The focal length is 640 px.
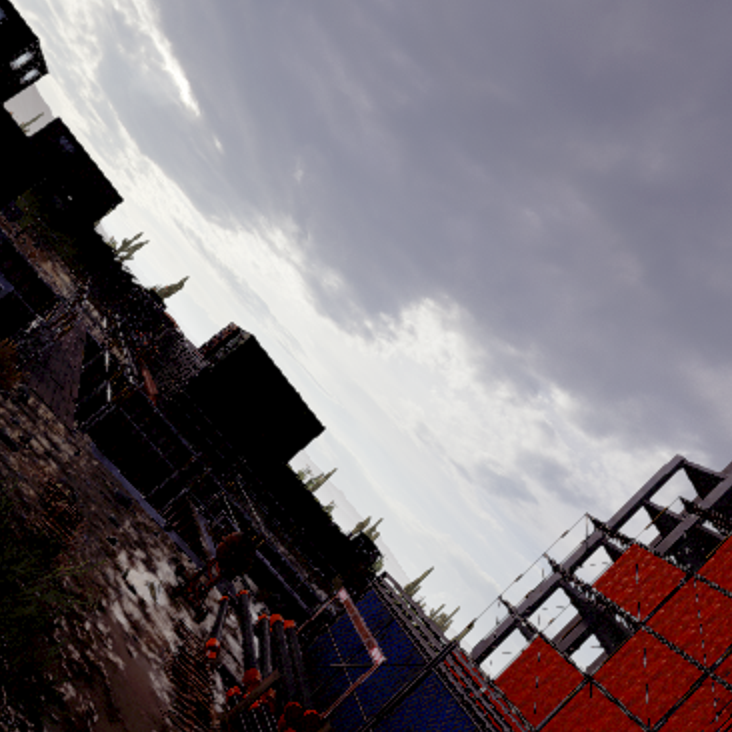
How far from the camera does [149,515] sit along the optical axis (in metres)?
11.7

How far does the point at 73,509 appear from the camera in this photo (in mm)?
8055

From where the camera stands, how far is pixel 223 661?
9582 millimetres

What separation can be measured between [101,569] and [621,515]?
144 feet

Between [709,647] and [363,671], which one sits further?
[709,647]

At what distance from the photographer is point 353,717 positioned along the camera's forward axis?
30.9 feet

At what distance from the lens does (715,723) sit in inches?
1243

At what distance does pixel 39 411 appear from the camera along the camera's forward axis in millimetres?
9911

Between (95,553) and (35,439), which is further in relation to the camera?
(35,439)

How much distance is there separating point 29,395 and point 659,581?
37.4m

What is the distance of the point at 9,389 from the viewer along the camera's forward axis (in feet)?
29.7

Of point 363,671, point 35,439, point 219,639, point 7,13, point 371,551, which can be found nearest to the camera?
point 35,439

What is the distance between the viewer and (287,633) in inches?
479

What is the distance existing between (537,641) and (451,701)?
3404 cm

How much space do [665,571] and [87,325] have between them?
33.7m

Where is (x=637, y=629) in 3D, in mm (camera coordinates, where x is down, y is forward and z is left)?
(13828, 36827, -14063)

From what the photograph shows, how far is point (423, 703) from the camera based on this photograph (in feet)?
28.7

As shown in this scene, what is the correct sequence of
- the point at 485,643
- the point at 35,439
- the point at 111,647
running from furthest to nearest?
the point at 485,643
the point at 35,439
the point at 111,647

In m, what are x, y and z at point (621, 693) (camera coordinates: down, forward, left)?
(16.18, 34.69, -12.39)

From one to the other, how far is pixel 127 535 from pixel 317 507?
2492cm

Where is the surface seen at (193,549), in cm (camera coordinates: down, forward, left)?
(371, 1304, 362)

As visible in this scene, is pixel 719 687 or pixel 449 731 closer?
pixel 449 731

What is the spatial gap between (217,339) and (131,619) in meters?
27.1
